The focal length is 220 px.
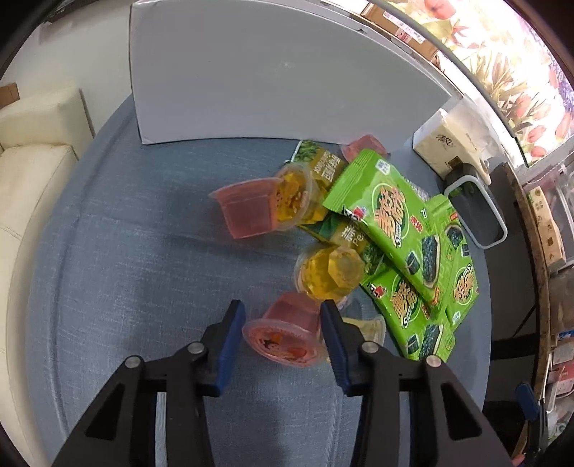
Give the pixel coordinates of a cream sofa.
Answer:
(32,144)

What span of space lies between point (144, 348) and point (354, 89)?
0.782 ft

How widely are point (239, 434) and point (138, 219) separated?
15.6cm

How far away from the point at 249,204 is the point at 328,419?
0.158 meters

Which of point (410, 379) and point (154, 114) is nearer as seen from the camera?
point (410, 379)

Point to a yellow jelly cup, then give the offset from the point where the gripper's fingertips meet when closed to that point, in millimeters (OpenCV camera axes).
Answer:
(330, 275), offset (28, -18, -1)

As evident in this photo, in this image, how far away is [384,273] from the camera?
155 mm

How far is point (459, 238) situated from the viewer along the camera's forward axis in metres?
0.191

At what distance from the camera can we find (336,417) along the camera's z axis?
0.405 feet

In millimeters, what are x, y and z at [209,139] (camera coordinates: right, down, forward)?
(-62, -91, 163)

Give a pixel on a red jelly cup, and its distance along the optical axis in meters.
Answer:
(287, 332), 0.102 meters

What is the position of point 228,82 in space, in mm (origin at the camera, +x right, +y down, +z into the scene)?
(-37, -110, 113)

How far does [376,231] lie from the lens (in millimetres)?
133

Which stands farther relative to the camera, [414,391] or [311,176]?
[311,176]

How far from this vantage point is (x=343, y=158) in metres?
0.206

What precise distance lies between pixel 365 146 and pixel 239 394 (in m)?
0.227

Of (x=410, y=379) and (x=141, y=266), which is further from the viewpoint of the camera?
(x=141, y=266)

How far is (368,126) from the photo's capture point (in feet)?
0.620

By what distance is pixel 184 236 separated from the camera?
0.133 m

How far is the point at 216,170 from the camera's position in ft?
0.511
